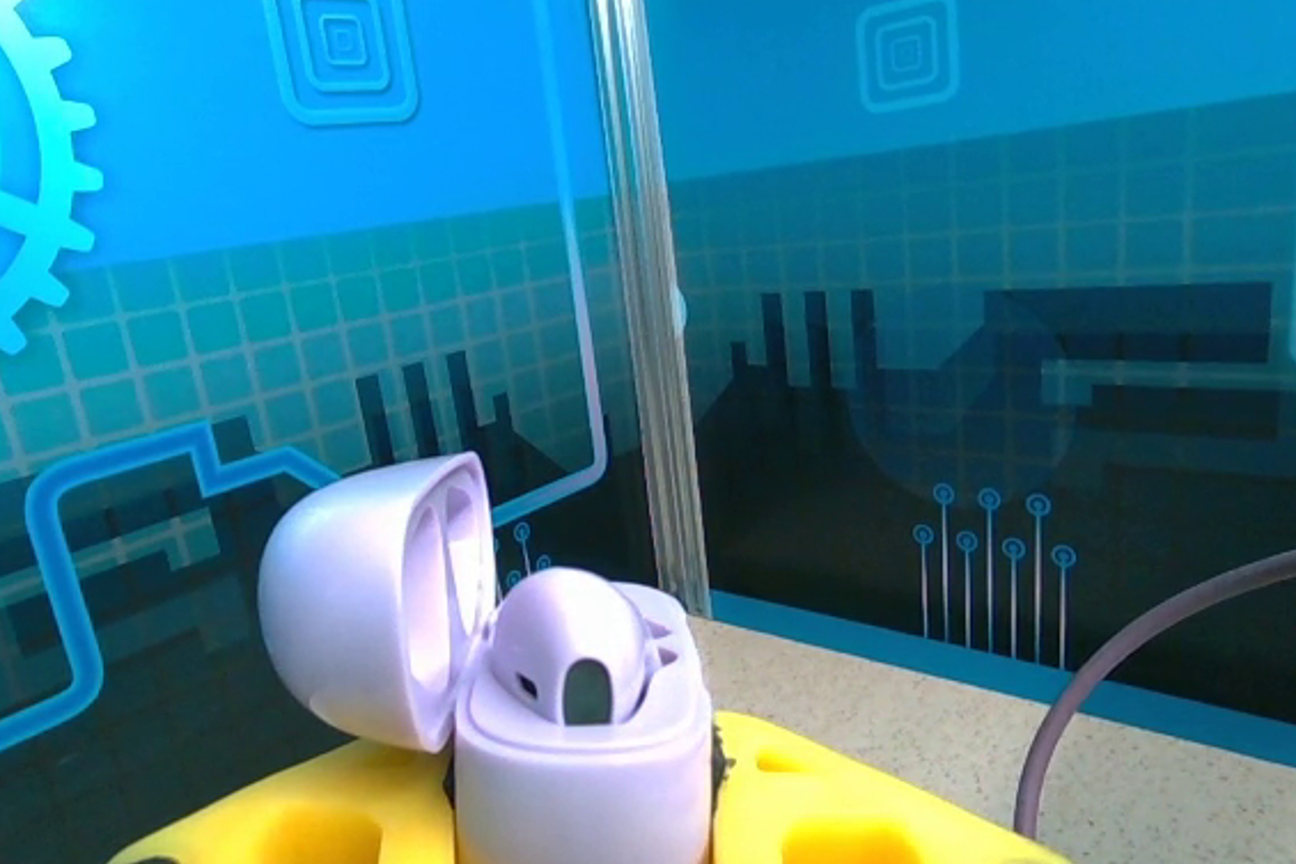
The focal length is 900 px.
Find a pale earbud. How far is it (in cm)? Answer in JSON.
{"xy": [567, 647], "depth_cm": 6.4}
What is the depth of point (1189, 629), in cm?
62.8
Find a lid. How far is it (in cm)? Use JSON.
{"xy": [379, 567], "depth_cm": 6.6}
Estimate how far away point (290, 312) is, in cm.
62.5
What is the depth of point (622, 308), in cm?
86.3
